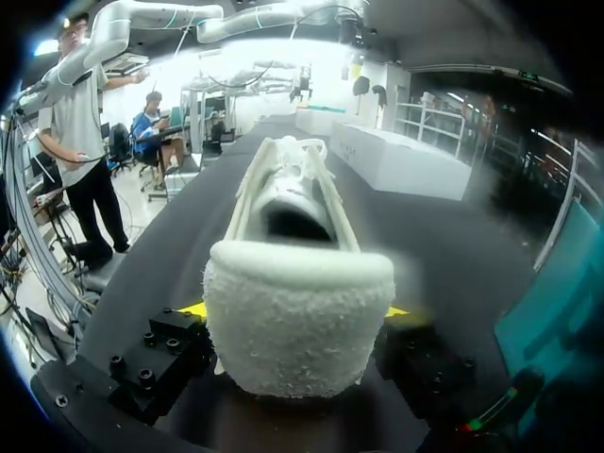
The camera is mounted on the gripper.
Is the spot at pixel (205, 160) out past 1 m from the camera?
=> Yes
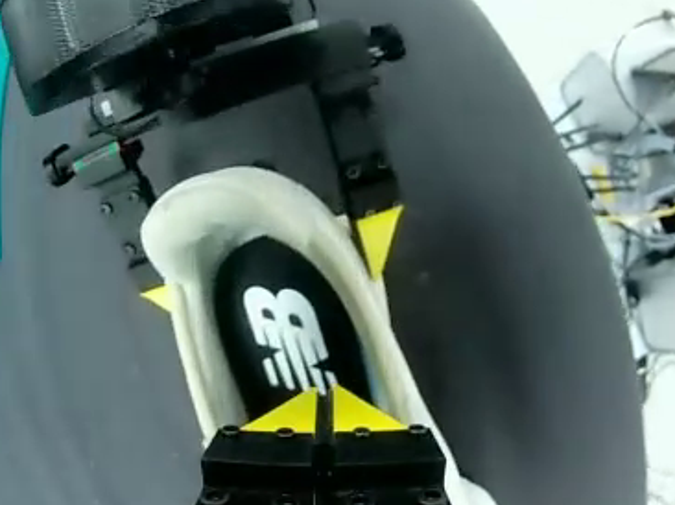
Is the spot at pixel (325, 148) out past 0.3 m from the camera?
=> No
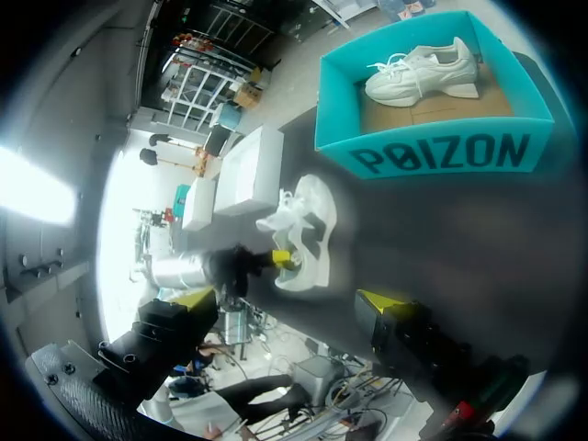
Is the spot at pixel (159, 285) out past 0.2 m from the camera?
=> Yes
